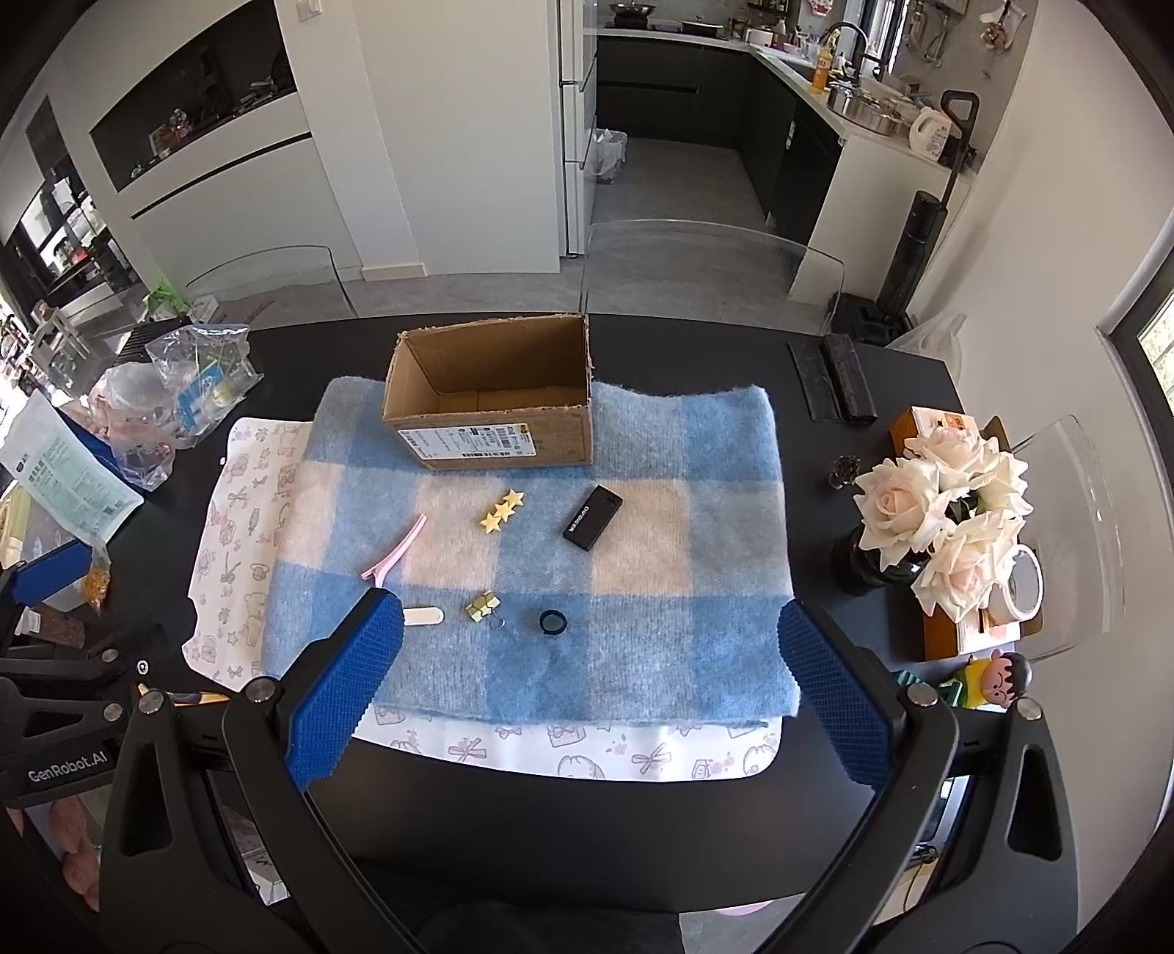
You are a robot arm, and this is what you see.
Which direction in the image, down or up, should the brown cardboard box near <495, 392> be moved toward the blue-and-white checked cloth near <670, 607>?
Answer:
Down.
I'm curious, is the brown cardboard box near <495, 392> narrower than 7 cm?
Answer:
No.
